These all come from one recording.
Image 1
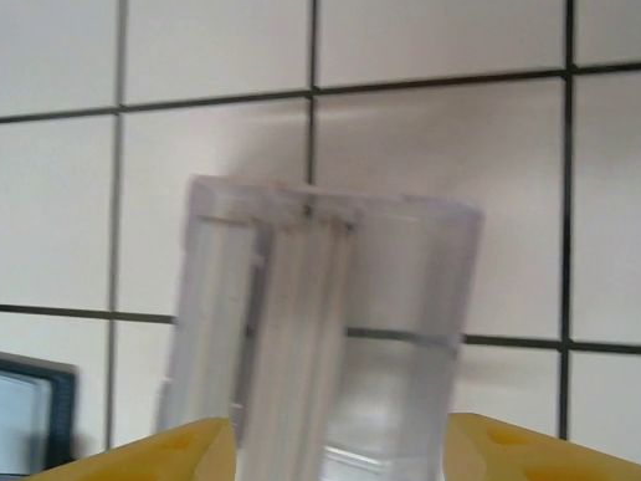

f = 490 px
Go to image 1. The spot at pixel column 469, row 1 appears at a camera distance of 19.3 centimeters.
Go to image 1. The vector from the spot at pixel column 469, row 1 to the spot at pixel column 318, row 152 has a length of 8.3 centimeters.
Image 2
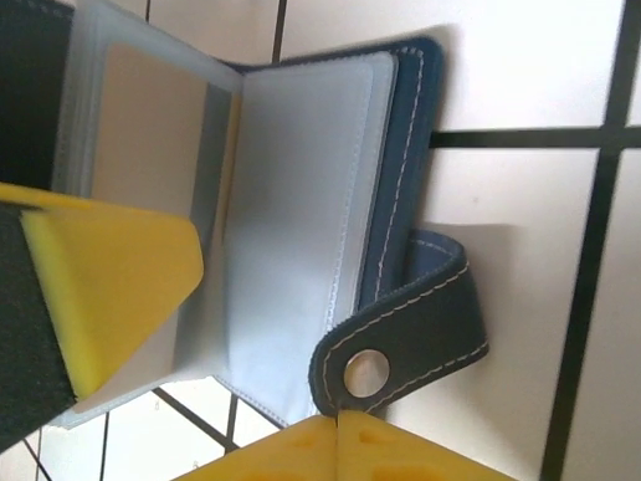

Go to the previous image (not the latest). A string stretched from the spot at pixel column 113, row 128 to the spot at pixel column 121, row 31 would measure 4.8 centimeters.
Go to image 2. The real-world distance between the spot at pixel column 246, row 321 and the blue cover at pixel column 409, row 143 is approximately 7.4 centimeters.
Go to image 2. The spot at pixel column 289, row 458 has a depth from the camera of 7.2 centimeters.
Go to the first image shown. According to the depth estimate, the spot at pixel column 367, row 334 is 19.8 centimeters from the camera.
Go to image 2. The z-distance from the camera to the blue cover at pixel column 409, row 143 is 11.2 centimeters.
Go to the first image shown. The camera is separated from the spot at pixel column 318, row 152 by 20.9 centimeters.
